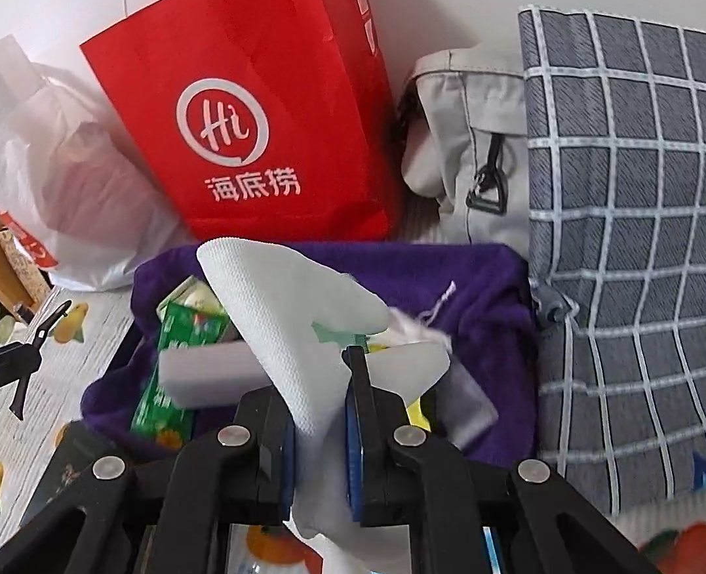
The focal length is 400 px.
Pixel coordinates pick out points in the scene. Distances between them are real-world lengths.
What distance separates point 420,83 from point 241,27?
13.9cm

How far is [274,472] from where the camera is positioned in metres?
0.07

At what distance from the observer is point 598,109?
0.19 meters

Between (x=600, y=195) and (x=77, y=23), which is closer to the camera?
(x=600, y=195)

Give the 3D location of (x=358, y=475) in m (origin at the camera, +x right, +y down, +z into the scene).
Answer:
(0.002, 0.038, 0.075)

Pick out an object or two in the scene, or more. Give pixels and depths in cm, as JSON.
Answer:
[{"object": "white glove", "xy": [273, 333], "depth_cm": 10.5}, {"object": "bin", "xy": [477, 294], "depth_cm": 28.4}, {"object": "blue checked cloth bag", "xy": [660, 201], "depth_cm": 20.1}, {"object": "grey bag", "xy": [470, 136], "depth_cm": 28.6}]

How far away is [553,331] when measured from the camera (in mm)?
238

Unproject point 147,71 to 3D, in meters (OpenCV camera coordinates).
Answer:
(-0.167, -0.175, 0.266)

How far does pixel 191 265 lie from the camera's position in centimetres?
39.3

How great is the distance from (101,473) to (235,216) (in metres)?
0.35

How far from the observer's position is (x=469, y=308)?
0.28 m

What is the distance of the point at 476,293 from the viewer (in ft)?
0.94

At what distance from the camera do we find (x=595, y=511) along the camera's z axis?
5.8 centimetres

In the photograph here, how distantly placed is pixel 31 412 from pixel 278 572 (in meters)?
0.35

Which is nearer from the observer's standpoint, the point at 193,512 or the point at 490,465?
the point at 193,512

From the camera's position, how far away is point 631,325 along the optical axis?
0.24 meters

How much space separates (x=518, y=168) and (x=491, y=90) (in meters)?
0.06

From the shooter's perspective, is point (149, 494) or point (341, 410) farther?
point (341, 410)
